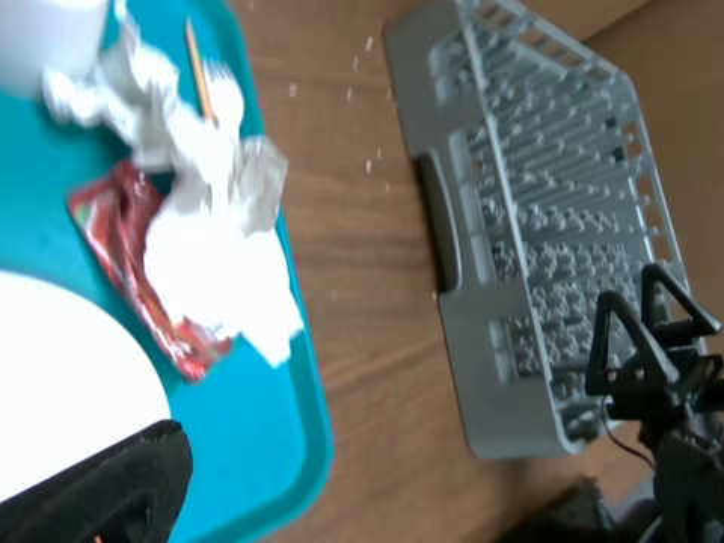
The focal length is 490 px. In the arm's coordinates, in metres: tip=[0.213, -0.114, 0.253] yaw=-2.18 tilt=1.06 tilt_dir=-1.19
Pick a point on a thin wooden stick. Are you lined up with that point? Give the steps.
Thin wooden stick: at (189, 27)
Spot straight below the gripper: (90, 450)
Gap right in the image ≈ -0.004 m
Gap up in the image ≈ 0.299 m
Image right, in the arm's axes = (cos(yaw), sin(yaw)) = (cos(-2.18), sin(-2.18)) = (-0.572, -0.820)
Image up, in the arm's axes = (-sin(yaw), cos(yaw)) = (0.820, -0.572)
Move = gap right × image right + gap up × image up = -0.004 × (-0.572, -0.820) + 0.299 × (0.820, -0.572) = (0.247, -0.168) m
New position = tip + move = (0.213, -0.114) + (0.247, -0.168) = (0.460, -0.282) m
Distance to move = √(0.247² + (-0.168)²) = 0.299 m
Lined up (within 0.02 m)? 0.299 ≥ 0.02, so no
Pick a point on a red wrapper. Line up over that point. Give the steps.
Red wrapper: at (115, 204)
Spot straight below the gripper: (90, 450)
Gap right in the image ≈ -0.022 m (as if seen from straight overhead; perspective puts the point's pixel right of the landing spot)
Gap up in the image ≈ 0.136 m
Image right, in the arm's axes = (cos(yaw), sin(yaw)) = (cos(-2.18), sin(-2.18)) = (-0.572, -0.820)
Image up, in the arm's axes = (-sin(yaw), cos(yaw)) = (0.820, -0.572)
Move = gap right × image right + gap up × image up = -0.022 × (-0.572, -0.820) + 0.136 × (0.820, -0.572) = (0.124, -0.060) m
New position = tip + move = (0.213, -0.114) + (0.124, -0.060) = (0.337, -0.174) m
Distance to move = √(0.124² + (-0.060)²) = 0.138 m
Lined up before the move (within 0.02 m)? 0.138 ≥ 0.02, so no
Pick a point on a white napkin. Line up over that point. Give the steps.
White napkin: at (216, 270)
Spot straight below the gripper: (90, 450)
Gap right in the image ≈ 0.039 m
Gap up in the image ≈ 0.107 m
Image right, in the arm's axes = (cos(yaw), sin(yaw)) = (cos(-2.18), sin(-2.18)) = (-0.572, -0.820)
Image up, in the arm's axes = (-sin(yaw), cos(yaw)) = (0.820, -0.572)
Move = gap right × image right + gap up × image up = 0.039 × (-0.572, -0.820) + 0.107 × (0.820, -0.572) = (0.065, -0.093) m
New position = tip + move = (0.213, -0.114) + (0.065, -0.093) = (0.278, -0.207) m
Distance to move = √(0.065² + (-0.093)²) = 0.113 m
Lined up before the move (within 0.02 m)? 0.113 ≥ 0.02, so no
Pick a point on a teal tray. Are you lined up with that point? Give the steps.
Teal tray: at (252, 415)
Spot straight below the gripper: (90, 450)
Gap right in the image ≈ 0.093 m
Gap up in the image ≈ 0.024 m
Image right, in the arm's axes = (cos(yaw), sin(yaw)) = (cos(-2.18), sin(-2.18)) = (-0.572, -0.820)
Image up, in the arm's axes = (-sin(yaw), cos(yaw)) = (0.820, -0.572)
Move = gap right × image right + gap up × image up = 0.093 × (-0.572, -0.820) + 0.024 × (0.820, -0.572) = (-0.034, -0.090) m
New position = tip + move = (0.213, -0.114) + (-0.034, -0.090) = (0.179, -0.204) m
Distance to move = √((-0.034)² + (-0.090)²) = 0.096 m
Lined up (within 0.02 m)? 0.096 ≥ 0.02, so no
